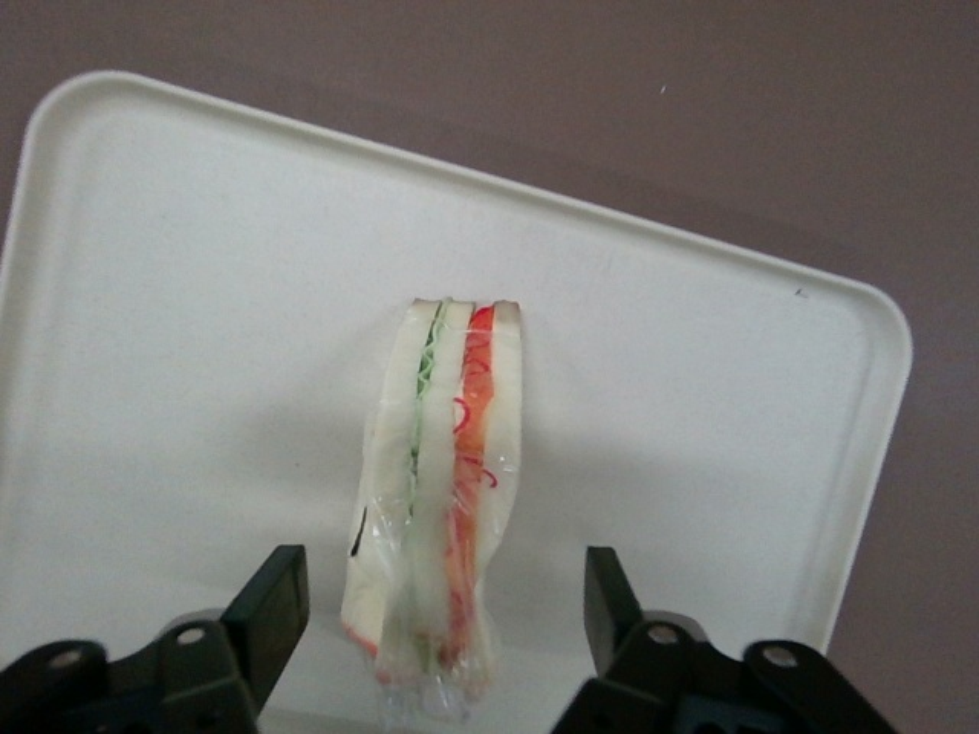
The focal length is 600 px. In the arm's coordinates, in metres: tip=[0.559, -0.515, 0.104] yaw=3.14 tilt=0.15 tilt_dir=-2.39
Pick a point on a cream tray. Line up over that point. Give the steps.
Cream tray: pixel (184, 306)
Spot straight below the gripper: (448, 550)
Error right in the picture: about -0.103 m
Error up in the picture: about 0.076 m
Picture right, in the arm's axes = (cos(yaw), sin(yaw)) = (cos(3.14), sin(3.14)) = (-1.000, 0.002)
Picture up, in the arm's axes = (-sin(yaw), cos(yaw)) = (-0.002, -1.000)
Move = error right * picture right + error up * picture up = -0.103 * (-1.000, 0.002) + 0.076 * (-0.002, -1.000) = (0.103, -0.076) m
New position = tip + move = (0.559, -0.515) + (0.103, -0.076) = (0.662, -0.591) m
Distance to move = sqrt(0.103^2 + (-0.076)^2) = 0.128 m
Already lined up (within 0.02 m)? 0.128 >= 0.02, so no
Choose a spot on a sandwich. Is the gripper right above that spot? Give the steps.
Sandwich: pixel (444, 457)
Spot straight below the gripper: (448, 550)
Error right in the picture: about 0.000 m
Error up in the picture: about 0.023 m
Picture right, in the arm's axes = (cos(yaw), sin(yaw)) = (cos(3.14), sin(3.14)) = (-1.000, 0.002)
Picture up, in the arm's axes = (-sin(yaw), cos(yaw)) = (-0.002, -1.000)
Move = error right * picture right + error up * picture up = 0.000 * (-1.000, 0.002) + 0.023 * (-0.002, -1.000) = (0.000, -0.023) m
New position = tip + move = (0.559, -0.515) + (0.000, -0.023) = (0.559, -0.538) m
Distance to move = sqrt(0.000^2 + (-0.023)^2) = 0.023 m
Lined up (within 0.02 m)? 0.023 >= 0.02, so no
